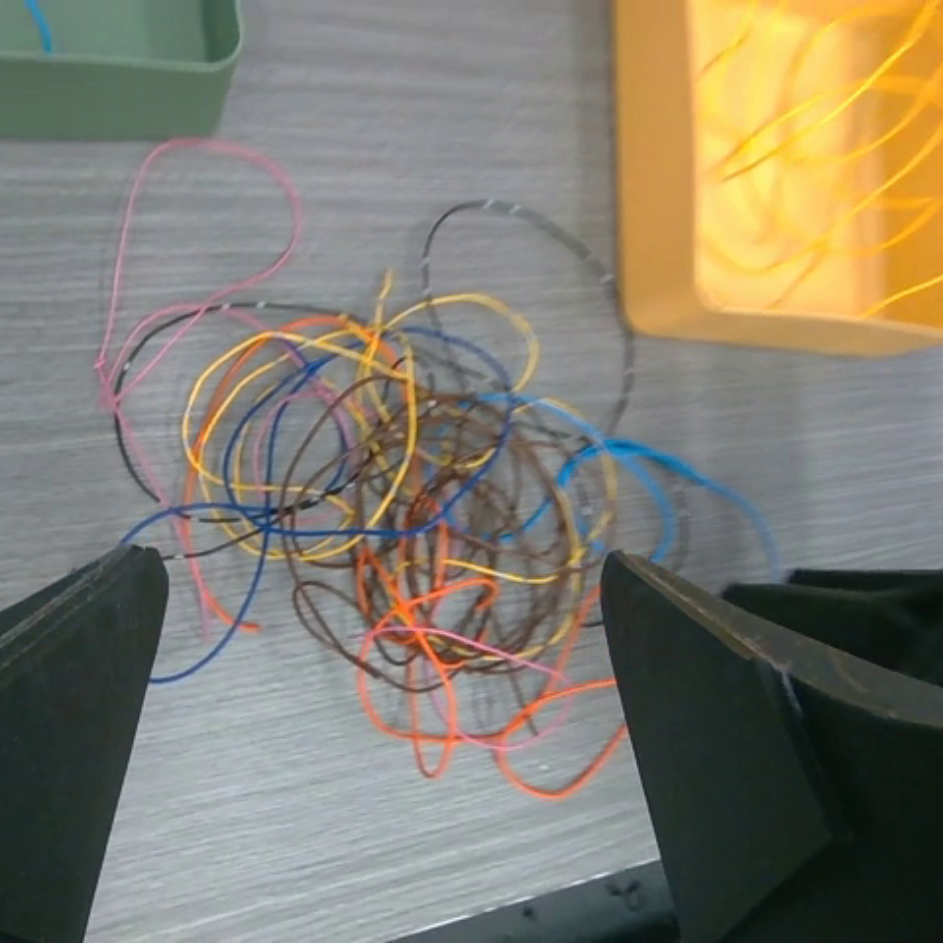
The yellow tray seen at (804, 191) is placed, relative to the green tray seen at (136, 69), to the right in this shot.
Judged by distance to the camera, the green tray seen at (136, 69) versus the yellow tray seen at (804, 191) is closer.
